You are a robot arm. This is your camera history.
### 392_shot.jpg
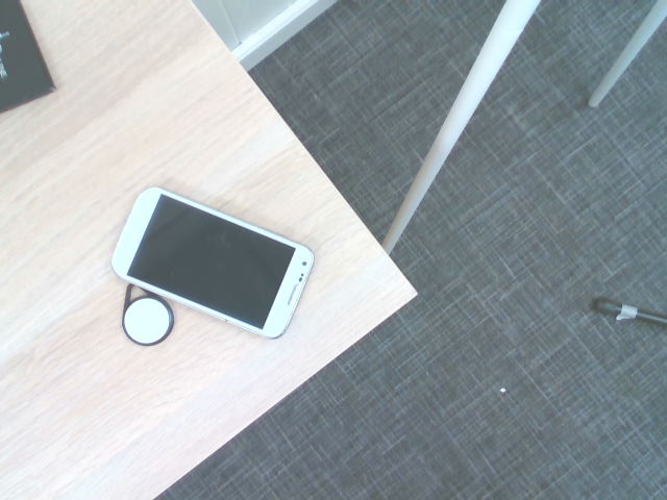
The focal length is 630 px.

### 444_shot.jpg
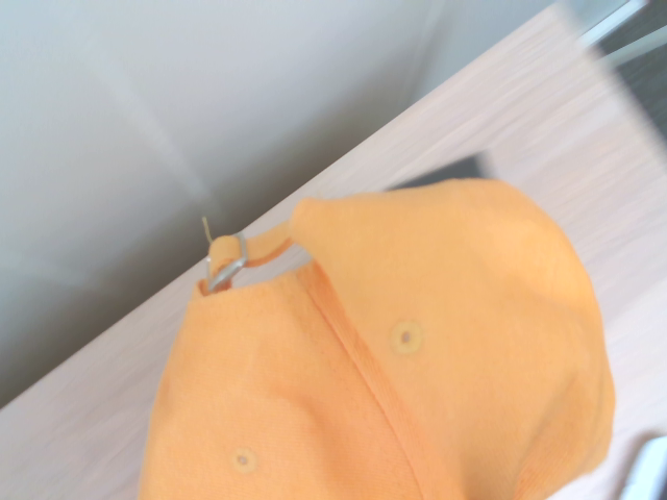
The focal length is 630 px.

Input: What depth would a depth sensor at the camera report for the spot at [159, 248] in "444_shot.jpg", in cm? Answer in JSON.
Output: {"answer_cm": 54.8}
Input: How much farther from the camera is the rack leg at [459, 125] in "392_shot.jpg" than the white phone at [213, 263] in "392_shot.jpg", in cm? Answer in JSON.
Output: {"answer_cm": 12.3}
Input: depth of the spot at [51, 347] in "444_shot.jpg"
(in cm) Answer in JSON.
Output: {"answer_cm": 58.4}
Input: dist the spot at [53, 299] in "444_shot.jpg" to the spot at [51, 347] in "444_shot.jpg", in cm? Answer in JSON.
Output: {"answer_cm": 11.2}
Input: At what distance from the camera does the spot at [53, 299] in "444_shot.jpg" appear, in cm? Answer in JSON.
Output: {"answer_cm": 49.4}
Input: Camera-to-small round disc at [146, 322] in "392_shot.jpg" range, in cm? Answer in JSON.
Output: {"answer_cm": 44.2}
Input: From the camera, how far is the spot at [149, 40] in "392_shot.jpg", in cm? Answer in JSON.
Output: {"answer_cm": 46.0}
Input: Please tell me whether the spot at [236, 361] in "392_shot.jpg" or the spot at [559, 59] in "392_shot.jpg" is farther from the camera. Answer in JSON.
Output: {"answer": "spot at [559, 59] in \"392_shot.jpg\""}
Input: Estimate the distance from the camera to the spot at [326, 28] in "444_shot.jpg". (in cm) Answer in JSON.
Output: {"answer_cm": 40.1}
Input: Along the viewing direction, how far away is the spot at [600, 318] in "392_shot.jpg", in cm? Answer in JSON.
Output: {"answer_cm": 117.2}
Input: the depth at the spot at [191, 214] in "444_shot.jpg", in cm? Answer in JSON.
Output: {"answer_cm": 52.7}
